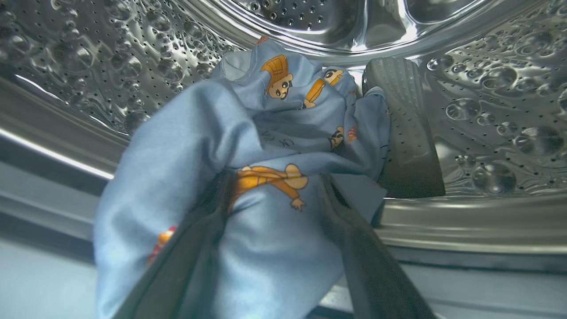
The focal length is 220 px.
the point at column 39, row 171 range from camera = 0.092m
